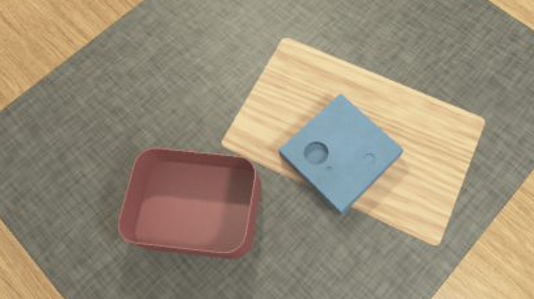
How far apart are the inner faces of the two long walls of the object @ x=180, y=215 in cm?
approximately 14 cm
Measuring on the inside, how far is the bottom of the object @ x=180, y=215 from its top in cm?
approximately 7 cm
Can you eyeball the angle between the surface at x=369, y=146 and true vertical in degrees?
approximately 90 deg
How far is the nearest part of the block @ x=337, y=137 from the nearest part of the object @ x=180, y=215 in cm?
approximately 5 cm
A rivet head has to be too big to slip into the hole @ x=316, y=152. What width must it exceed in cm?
approximately 4 cm
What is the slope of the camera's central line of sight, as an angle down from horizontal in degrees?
approximately 70 deg
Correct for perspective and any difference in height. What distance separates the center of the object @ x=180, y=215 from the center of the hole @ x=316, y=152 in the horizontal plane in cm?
approximately 21 cm
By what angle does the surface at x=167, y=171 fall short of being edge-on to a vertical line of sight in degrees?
approximately 90 deg
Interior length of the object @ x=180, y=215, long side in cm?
approximately 19 cm
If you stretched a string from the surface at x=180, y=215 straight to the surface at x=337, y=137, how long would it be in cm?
approximately 29 cm
